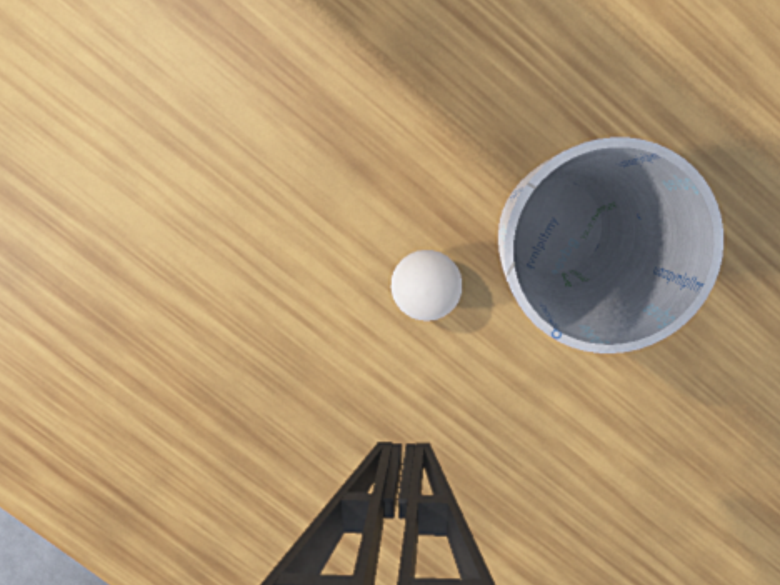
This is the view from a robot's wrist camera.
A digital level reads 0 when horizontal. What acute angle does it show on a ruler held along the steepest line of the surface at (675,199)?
88 degrees
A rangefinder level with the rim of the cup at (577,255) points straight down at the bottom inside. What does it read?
116 millimeters
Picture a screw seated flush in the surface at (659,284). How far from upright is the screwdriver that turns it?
88 degrees
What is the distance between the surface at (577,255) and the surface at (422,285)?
96 millimeters
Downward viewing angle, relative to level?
76 degrees
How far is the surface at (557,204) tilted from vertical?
90 degrees
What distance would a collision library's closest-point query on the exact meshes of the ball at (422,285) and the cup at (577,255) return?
27 millimeters
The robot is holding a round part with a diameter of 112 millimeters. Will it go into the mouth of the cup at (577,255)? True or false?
False
